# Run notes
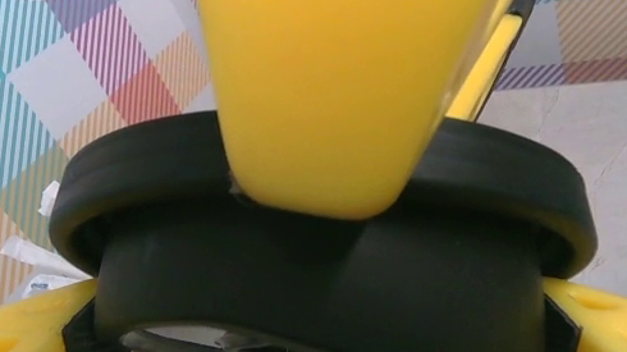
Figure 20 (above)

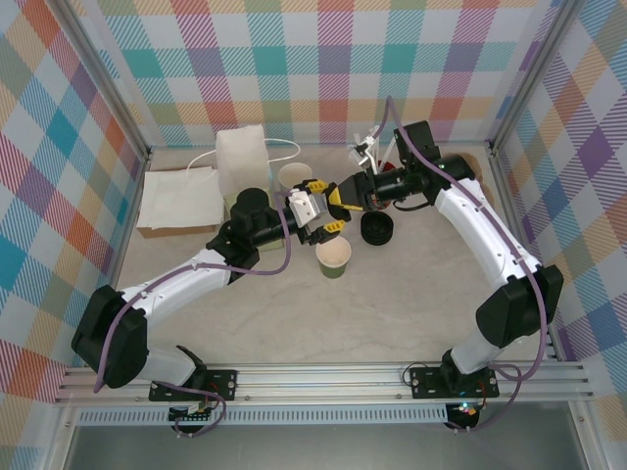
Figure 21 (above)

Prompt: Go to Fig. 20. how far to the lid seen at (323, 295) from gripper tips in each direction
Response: 0.0 centimeters right, 2.4 centimeters up, 2.1 centimeters back

